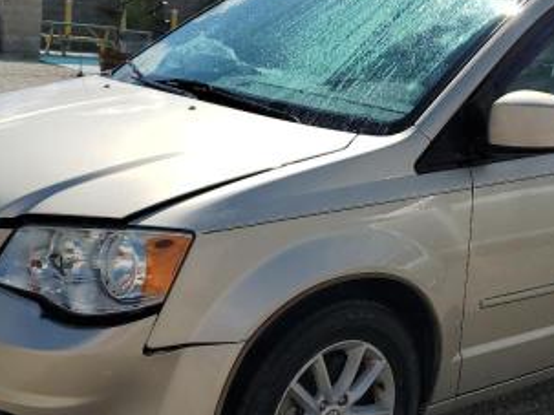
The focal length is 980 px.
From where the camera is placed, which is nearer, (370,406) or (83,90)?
(370,406)

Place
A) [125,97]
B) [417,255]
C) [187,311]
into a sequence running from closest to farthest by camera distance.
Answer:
[187,311] → [417,255] → [125,97]

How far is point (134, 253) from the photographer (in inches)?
99.1

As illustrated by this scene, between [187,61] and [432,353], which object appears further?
[187,61]

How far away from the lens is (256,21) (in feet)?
13.2

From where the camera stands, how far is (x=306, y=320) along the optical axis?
9.04 ft

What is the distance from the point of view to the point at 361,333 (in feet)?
9.54

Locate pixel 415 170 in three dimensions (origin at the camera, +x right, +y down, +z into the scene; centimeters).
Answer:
(43, -11, 301)

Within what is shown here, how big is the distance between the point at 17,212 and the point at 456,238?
1352mm

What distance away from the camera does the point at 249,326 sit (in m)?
2.62

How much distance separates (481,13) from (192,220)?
150 centimetres

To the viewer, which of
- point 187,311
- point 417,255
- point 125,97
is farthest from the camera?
point 125,97

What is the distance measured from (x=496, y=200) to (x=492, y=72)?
43cm

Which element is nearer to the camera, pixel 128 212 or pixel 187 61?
pixel 128 212

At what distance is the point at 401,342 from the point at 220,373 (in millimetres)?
685

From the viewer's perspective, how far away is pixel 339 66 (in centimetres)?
345

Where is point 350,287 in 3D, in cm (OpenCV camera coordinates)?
(22, 24, 288)

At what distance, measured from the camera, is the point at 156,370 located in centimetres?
253

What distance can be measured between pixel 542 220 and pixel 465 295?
0.43 m

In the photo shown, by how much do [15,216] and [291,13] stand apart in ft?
5.77

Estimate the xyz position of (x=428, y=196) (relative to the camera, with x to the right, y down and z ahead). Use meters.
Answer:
(0.47, -0.03, 3.01)

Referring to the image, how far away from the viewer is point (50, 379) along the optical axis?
245 cm

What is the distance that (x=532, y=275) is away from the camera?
3.38m
